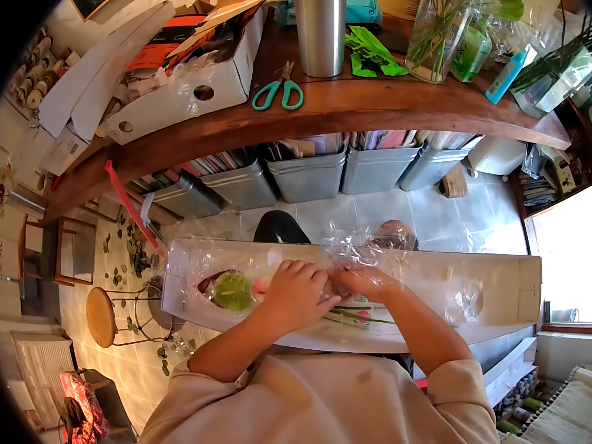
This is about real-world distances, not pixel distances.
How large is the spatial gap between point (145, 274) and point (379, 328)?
158.2cm

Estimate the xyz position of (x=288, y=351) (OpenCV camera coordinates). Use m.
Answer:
(-0.020, 0.264, 0.412)

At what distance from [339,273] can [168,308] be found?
1.378ft

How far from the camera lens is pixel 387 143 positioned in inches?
27.73

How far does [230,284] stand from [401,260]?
0.363 metres

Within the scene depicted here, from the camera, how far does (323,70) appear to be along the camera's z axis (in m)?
0.442

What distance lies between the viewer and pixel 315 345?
39.5 cm

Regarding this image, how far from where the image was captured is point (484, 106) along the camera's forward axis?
15.64 inches

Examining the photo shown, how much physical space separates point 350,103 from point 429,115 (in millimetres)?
185

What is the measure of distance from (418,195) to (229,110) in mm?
1071

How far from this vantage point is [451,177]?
1054mm

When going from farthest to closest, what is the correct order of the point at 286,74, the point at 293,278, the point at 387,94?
the point at 286,74 > the point at 387,94 > the point at 293,278

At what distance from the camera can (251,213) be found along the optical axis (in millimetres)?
1280

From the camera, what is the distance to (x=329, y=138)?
0.712 m

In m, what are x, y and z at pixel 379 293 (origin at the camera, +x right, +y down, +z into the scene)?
(0.154, 0.133, 0.388)

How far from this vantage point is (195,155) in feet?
1.521

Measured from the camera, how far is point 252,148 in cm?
71.2

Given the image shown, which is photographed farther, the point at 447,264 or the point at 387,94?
the point at 447,264

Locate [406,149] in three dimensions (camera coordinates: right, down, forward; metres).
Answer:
(0.410, -0.279, 0.758)

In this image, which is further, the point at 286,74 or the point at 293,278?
the point at 286,74

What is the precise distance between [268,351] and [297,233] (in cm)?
39.6

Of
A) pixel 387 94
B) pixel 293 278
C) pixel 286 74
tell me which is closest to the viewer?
pixel 293 278
